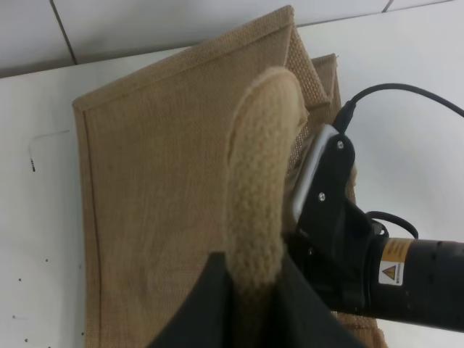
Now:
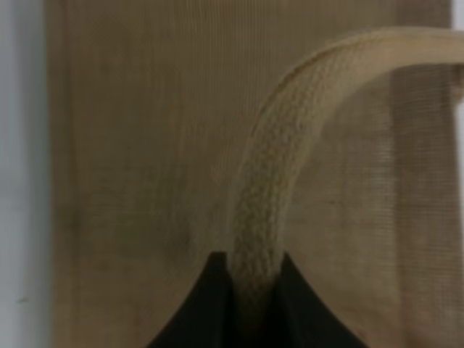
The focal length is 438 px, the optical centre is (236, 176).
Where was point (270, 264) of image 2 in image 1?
on the gripper
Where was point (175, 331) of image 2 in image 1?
on the gripper
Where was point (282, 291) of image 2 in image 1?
on the gripper
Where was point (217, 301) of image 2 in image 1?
on the gripper
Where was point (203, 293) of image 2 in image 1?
on the gripper
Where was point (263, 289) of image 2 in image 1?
on the gripper
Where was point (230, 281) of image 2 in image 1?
on the gripper
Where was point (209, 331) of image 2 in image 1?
on the gripper
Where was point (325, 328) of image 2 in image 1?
on the gripper
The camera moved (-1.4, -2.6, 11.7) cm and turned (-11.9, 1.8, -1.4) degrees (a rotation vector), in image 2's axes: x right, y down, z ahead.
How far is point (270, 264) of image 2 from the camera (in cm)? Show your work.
In image 1: it moves with the camera, so can't triangulate
Depth by eye ≈ 10.1 cm
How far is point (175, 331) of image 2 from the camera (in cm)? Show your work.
In image 1: it moves with the camera, so can't triangulate
Depth by eye ≈ 8.3 cm
